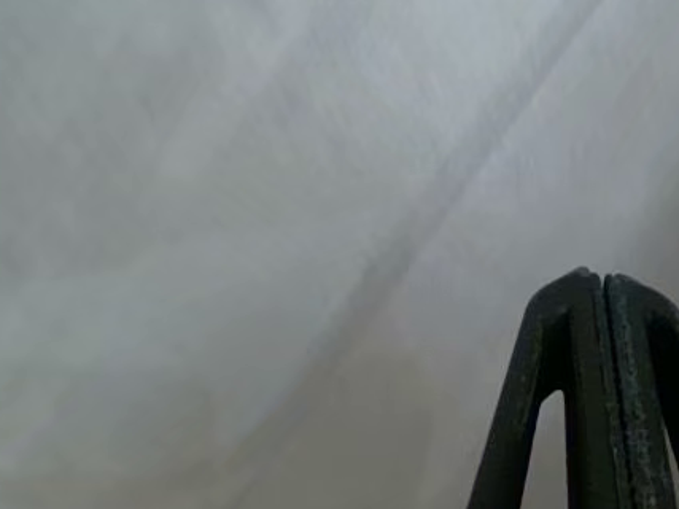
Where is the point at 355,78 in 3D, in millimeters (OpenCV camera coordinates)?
(4, -30, 185)

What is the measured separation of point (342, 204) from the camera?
184mm

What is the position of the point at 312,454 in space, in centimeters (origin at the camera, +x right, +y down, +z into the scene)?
(-0.4, 3.7, 19.1)

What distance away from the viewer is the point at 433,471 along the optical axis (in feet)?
0.636

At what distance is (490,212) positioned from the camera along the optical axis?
18.9 cm

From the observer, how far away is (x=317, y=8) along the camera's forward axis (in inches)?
7.32

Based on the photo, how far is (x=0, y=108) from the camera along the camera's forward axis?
180 mm

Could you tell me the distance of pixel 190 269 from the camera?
0.182 m

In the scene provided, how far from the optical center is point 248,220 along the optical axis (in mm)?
182

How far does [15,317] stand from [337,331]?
0.175 feet

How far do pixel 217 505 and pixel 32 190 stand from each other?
6.3 centimetres

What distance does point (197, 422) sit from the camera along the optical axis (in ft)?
0.614

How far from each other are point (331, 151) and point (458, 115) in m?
0.025

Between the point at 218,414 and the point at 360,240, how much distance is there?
40 millimetres

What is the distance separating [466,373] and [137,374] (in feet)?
0.192

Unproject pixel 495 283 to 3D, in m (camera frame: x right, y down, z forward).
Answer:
(0.029, 0.005, 0.190)

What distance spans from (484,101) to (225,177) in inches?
1.93

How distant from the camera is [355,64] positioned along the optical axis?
0.185 metres
